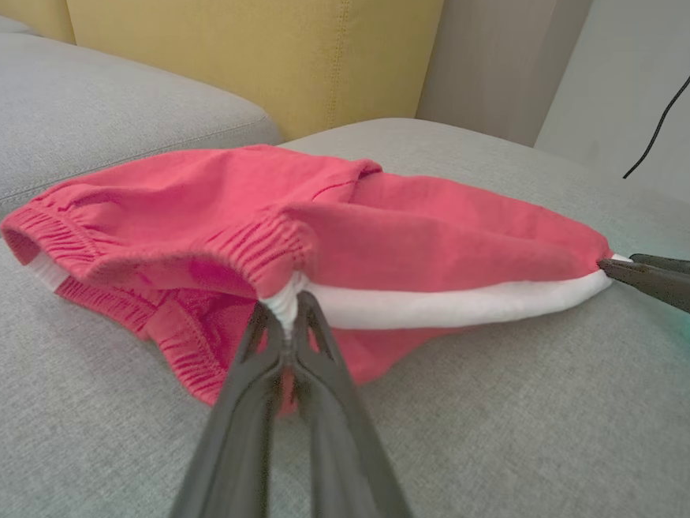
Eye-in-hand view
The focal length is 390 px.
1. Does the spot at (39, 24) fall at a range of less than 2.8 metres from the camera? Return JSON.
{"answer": true}
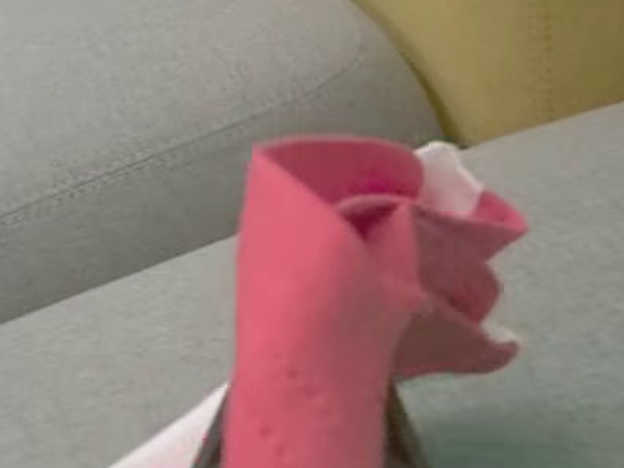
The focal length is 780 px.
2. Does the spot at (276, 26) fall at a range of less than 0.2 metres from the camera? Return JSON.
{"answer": false}
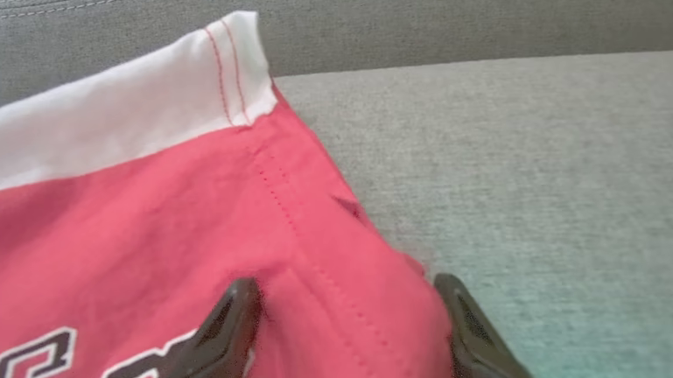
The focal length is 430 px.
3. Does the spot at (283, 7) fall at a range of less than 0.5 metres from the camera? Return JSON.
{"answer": true}
